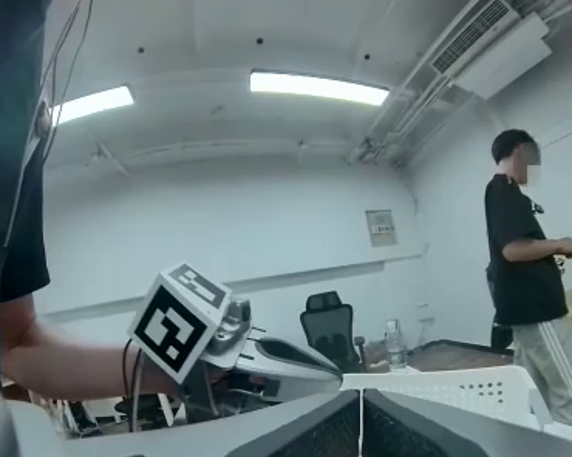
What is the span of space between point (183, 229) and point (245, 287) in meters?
1.04

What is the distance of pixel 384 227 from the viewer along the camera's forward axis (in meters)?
3.17

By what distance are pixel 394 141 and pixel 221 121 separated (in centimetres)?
224.0

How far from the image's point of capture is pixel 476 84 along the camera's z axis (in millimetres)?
1669

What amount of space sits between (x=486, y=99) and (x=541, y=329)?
2719 mm

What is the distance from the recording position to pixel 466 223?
7.595ft

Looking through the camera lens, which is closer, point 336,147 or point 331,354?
point 331,354

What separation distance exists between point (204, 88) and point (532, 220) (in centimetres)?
288.1

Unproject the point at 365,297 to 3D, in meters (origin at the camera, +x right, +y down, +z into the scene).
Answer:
(1.029, 0.903, 2.876)

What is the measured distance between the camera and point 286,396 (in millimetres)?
176

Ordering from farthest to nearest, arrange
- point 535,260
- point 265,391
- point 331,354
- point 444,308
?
point 444,308
point 331,354
point 535,260
point 265,391

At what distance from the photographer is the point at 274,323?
2.72m

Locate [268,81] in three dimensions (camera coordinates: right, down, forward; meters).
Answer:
(-0.196, -1.200, 1.888)

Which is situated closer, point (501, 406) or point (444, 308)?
point (501, 406)

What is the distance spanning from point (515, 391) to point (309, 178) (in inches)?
127.34

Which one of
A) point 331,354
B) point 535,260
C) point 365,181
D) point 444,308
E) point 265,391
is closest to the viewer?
point 265,391

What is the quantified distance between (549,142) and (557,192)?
1.589 ft

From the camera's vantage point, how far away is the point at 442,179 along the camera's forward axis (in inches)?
106.66

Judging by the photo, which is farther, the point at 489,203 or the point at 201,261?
the point at 201,261

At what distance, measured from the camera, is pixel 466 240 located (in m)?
2.30

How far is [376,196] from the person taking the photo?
10.827 ft

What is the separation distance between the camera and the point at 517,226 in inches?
23.09

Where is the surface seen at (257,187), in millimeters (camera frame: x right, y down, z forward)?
(-373, -528, 3173)
